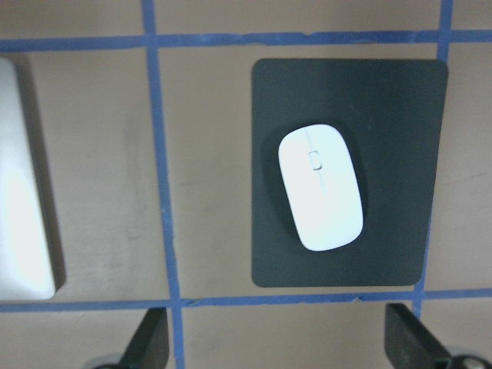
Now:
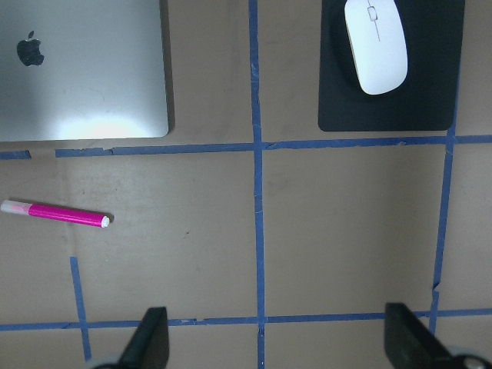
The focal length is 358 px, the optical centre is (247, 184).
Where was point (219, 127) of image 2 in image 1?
[124, 282]
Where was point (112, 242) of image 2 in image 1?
out of view
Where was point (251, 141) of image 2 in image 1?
[167, 297]
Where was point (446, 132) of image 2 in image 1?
[412, 287]
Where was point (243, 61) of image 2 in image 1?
[151, 206]
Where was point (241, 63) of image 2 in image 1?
[149, 208]
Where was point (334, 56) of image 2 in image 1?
[271, 200]
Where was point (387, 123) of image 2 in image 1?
[340, 277]
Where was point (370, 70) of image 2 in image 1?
[314, 228]
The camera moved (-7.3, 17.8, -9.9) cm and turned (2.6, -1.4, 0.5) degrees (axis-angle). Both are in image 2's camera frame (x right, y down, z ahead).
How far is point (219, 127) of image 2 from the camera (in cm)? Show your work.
Match in image 1: (124, 282)
Lens distortion: small
Without the rotation = (124, 282) rotated by (-2.6, 1.4, -0.5) degrees = (133, 300)
Parallax in y = 300 - 127 = 173 px
Pixels from centre = 300 - 184 = 116 px
Depth = (focal length * move down - pixels from centre * move ahead) / parallax = (358 * 17.8 - 116 * (-9.9)) / 173 = (6372.4 - (-1148.4)) / 173 = 7520.8 / 173 = 43.5 cm
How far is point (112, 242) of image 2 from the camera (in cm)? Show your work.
Match in image 1: out of view, so can't triangulate
Depth: about 46.8 cm
